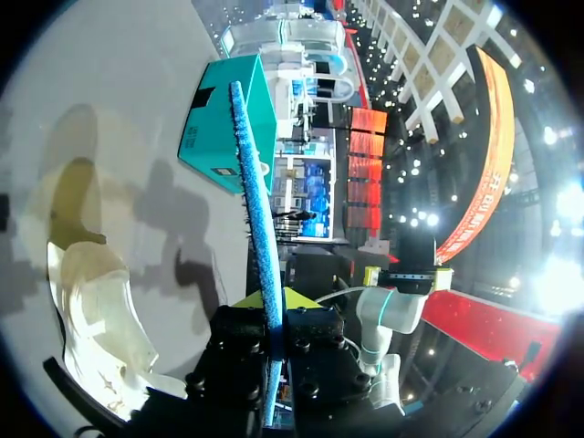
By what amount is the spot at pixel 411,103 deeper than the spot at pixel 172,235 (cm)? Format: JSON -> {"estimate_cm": 419.8}
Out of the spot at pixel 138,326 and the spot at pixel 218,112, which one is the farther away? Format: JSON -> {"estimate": "spot at pixel 218,112"}
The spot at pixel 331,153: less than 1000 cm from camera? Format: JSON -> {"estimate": true}
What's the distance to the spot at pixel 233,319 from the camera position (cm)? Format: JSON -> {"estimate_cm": 7.7}
